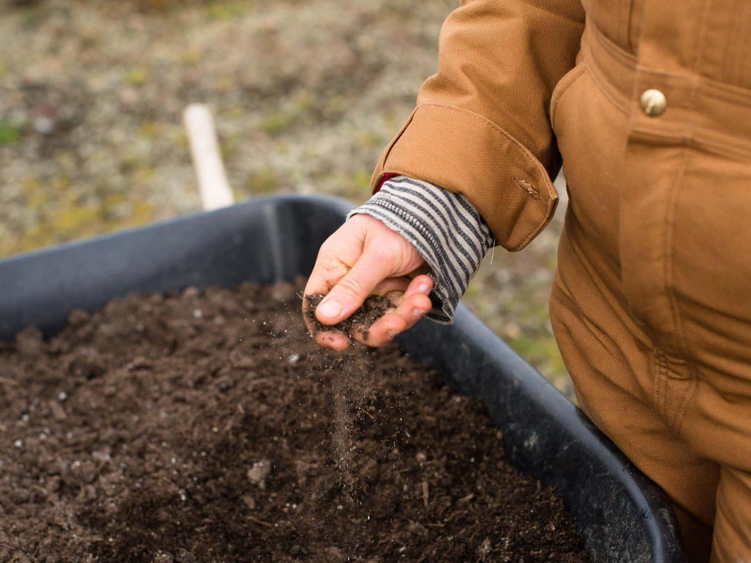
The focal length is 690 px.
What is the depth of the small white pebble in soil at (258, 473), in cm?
121.3
